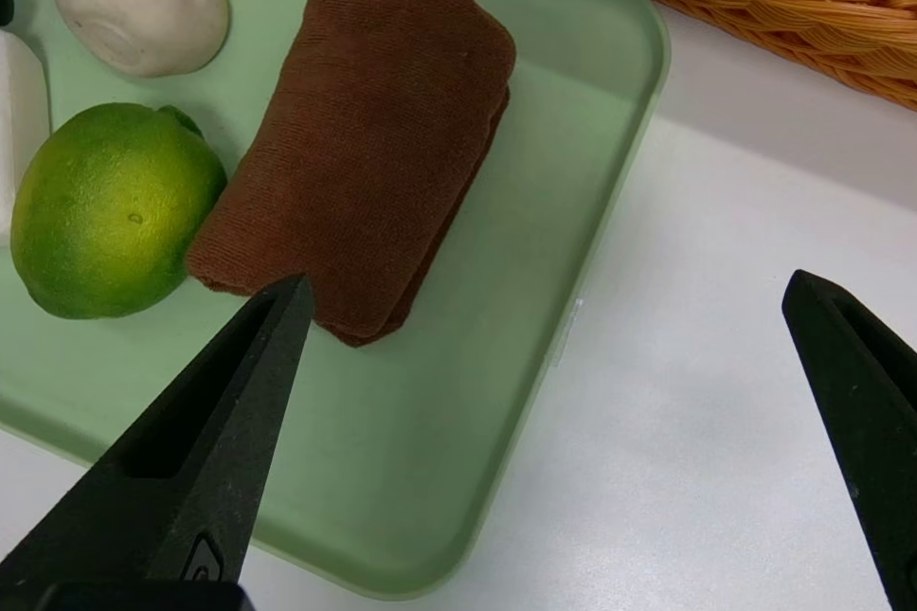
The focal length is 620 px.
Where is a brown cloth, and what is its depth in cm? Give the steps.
Pixel: (359, 165)
Endpoints: (268, 105), (462, 196)
Size in the image = sqrt((462 - 268)**2 + (196 - 105)**2) = 214 px
True size ~ 7.7 cm
Distance = focal length * true size / size in the image = 620 * 7.7 / 214 = 22.3 cm
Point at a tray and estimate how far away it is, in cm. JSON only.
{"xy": [405, 414], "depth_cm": 25.4}
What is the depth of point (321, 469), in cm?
25.4
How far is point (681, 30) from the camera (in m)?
0.266
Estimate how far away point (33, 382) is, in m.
0.262
